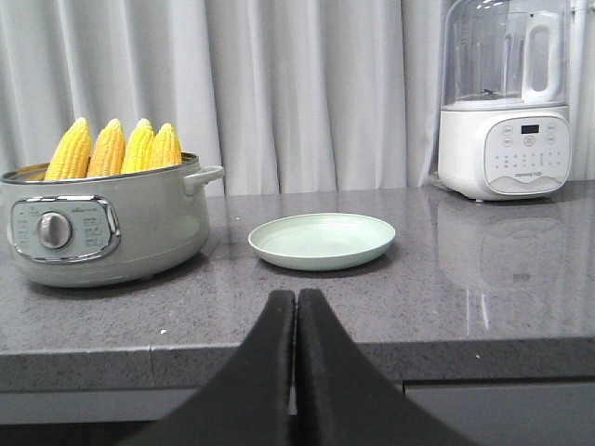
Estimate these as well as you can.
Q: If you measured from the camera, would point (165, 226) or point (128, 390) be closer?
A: That would be point (128, 390).
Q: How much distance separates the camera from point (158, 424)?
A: Point (158, 424) sits about 2.5 inches away.
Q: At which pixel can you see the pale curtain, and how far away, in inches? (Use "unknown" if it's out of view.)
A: (308, 93), 38.2 inches
